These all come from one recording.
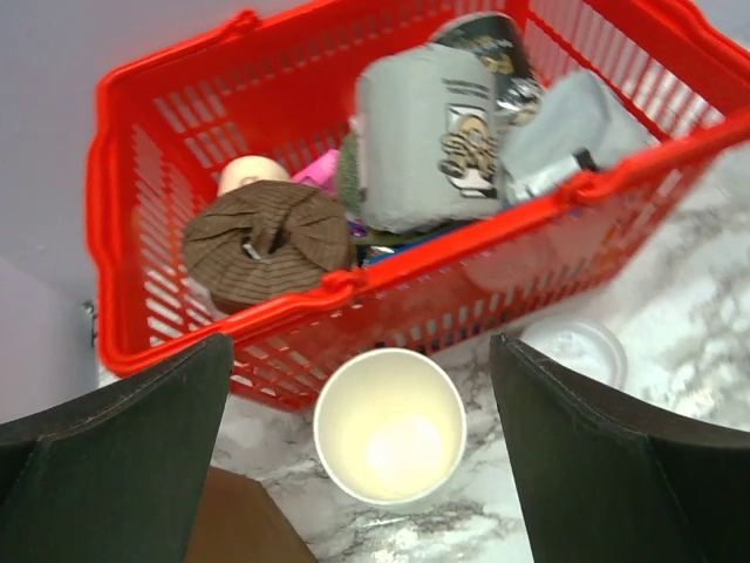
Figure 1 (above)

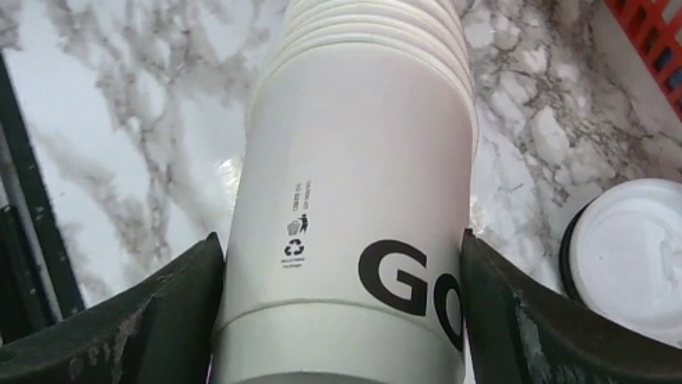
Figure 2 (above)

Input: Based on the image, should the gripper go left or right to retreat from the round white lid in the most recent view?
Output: left
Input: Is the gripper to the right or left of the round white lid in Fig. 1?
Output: left
